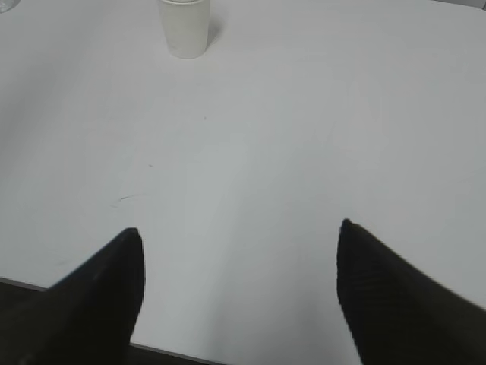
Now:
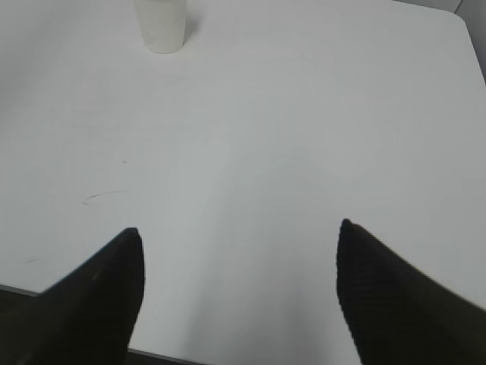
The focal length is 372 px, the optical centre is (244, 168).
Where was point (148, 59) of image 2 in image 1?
[172, 64]
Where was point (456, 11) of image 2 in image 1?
[483, 7]
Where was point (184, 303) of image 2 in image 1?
[208, 304]
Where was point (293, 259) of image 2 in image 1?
[316, 263]
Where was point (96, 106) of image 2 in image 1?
[122, 111]
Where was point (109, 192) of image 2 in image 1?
[135, 195]
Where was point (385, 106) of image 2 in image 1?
[411, 106]
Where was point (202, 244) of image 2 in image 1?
[224, 246]
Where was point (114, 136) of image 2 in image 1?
[139, 140]
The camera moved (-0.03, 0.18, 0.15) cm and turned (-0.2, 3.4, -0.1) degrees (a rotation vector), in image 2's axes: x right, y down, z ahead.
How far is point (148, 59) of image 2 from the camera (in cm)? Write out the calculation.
Same point in image 1: (172, 64)
Lens distortion: small
Without the rotation = (172, 64) rotated by (0.2, -3.4, 0.1) degrees = (149, 61)
Parallax in y = 61 - 59 = 2 px, too small to triangulate
Estimated depth ~ 47.8 cm
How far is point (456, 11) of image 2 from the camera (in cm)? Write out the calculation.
Same point in image 1: (483, 7)
Lens distortion: small
Without the rotation = (483, 7) rotated by (0.2, -3.4, 0.1) degrees = (454, 12)
Parallax in x = 454 - 456 = -2 px, too small to triangulate
Estimated depth ~ 68.1 cm
